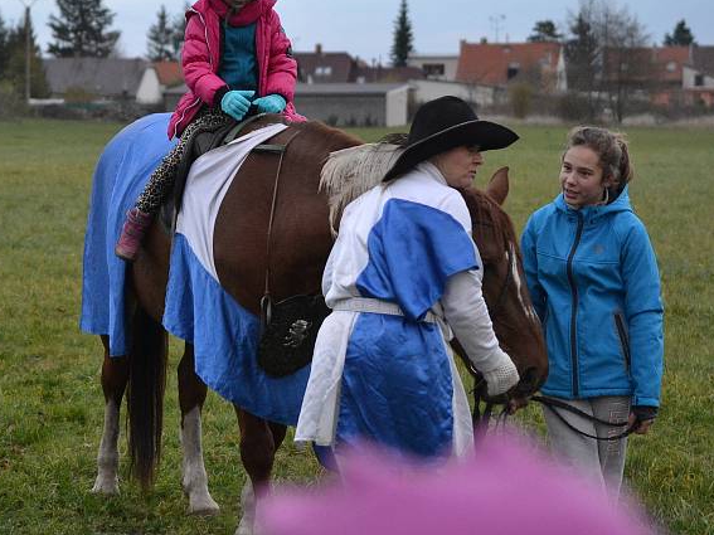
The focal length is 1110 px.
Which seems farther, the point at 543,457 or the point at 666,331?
the point at 666,331

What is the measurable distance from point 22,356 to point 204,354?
13.9ft

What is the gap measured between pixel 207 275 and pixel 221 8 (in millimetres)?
1231

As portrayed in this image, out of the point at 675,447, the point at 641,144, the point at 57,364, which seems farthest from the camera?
the point at 641,144

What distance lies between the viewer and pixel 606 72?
65.5 metres

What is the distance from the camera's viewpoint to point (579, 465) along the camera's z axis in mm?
4082

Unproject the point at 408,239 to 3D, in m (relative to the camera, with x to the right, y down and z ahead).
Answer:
(0.15, -0.08, 3.18)

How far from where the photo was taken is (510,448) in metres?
2.46

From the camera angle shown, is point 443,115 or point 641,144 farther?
point 641,144

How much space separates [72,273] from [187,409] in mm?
6246

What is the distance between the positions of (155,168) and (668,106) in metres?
62.2

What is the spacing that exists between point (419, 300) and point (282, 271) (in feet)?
3.48

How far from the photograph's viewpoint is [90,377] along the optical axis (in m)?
7.53

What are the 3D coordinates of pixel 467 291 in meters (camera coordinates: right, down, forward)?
(0.31, 0.07, 3.17)

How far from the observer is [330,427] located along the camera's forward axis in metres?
3.25

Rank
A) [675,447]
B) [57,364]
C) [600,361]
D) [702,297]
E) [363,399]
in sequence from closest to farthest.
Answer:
[363,399] < [600,361] < [675,447] < [57,364] < [702,297]

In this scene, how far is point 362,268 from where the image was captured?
320cm

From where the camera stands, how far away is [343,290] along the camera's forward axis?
3247 millimetres

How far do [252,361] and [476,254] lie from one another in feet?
4.44

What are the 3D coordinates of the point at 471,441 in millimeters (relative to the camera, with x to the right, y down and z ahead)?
(338, 513, 3317)

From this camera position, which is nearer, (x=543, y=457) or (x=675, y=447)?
(x=543, y=457)

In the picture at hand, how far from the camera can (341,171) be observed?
3.70 meters

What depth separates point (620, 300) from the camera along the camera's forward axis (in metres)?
4.09
